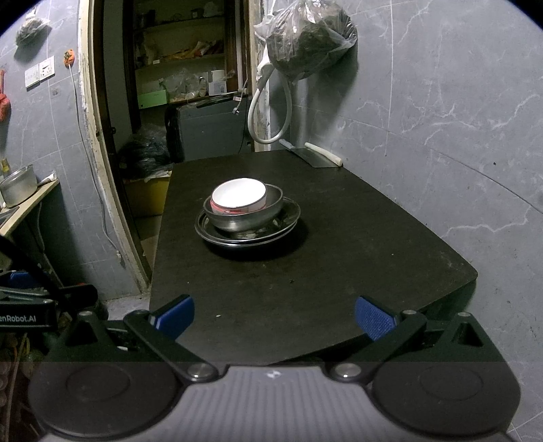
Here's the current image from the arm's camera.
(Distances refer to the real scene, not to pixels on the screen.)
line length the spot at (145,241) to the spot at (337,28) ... 1716 mm
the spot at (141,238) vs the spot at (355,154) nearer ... The spot at (355,154)
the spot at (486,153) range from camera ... 272 mm
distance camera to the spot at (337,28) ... 443 mm
